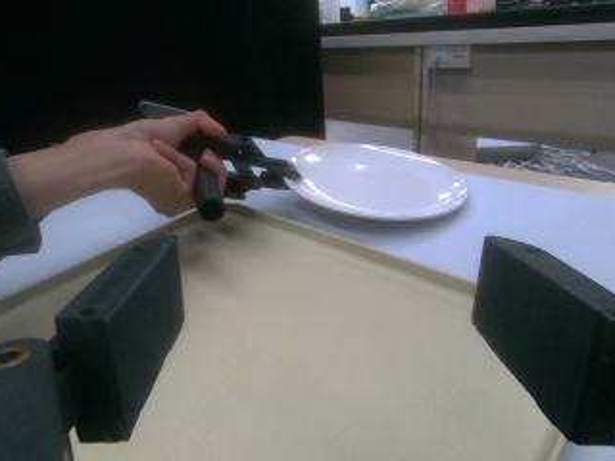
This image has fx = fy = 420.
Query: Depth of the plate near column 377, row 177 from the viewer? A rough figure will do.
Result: Roughly 52 cm.
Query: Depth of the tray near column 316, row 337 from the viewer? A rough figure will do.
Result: Roughly 28 cm.
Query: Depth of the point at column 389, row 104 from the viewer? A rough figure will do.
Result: Roughly 171 cm.
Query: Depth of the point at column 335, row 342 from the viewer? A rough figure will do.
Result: Roughly 28 cm.
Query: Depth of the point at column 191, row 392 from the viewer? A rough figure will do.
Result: Roughly 25 cm.
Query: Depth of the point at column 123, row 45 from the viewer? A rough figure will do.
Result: Roughly 60 cm.
